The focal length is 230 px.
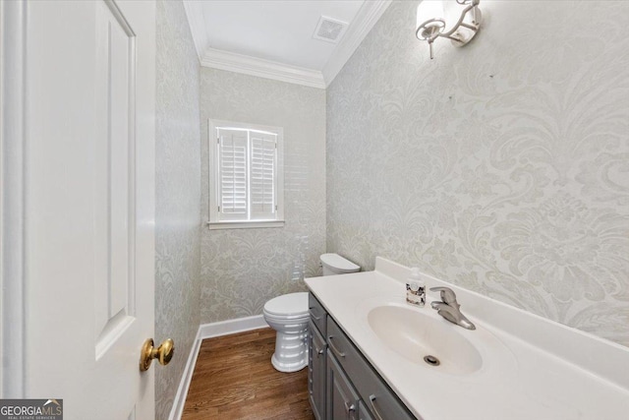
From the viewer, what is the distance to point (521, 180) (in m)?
0.74

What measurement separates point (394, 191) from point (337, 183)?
31.3 inches

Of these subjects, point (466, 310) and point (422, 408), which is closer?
point (422, 408)

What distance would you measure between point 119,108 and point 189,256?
1.30 metres

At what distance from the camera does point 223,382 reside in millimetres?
1504

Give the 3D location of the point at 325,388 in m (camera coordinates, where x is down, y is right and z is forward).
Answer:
(0.81, 0.05, 1.02)

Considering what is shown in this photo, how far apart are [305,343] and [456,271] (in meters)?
1.23

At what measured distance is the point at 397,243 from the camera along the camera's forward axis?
1294mm

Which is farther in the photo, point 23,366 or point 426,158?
point 426,158

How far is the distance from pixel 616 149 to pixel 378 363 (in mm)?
829

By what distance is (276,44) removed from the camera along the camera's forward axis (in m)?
1.83

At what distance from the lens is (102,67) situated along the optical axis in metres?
0.37

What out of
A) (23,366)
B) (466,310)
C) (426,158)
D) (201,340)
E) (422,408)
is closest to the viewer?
(23,366)

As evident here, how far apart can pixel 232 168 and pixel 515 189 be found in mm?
1922

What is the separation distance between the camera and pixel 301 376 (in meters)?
1.57

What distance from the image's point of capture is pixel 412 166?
1.18 m

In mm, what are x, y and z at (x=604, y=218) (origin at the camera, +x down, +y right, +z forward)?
(23, 758, 587)

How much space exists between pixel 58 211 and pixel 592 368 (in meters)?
1.18

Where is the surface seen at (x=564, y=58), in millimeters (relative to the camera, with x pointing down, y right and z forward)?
(-437, 721, 649)

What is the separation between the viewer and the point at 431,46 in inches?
39.6

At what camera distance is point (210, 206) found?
1970 millimetres

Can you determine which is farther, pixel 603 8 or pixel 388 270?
pixel 388 270

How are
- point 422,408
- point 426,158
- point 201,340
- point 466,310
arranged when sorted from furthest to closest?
point 201,340
point 426,158
point 466,310
point 422,408
